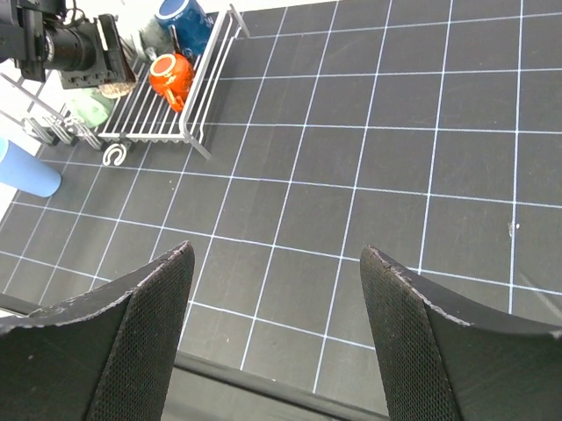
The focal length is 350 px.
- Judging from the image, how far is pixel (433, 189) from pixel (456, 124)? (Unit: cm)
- Close to 11.1 centimetres.
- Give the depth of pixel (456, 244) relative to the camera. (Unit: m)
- Around 0.445 metres.
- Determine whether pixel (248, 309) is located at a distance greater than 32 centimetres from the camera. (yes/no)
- yes
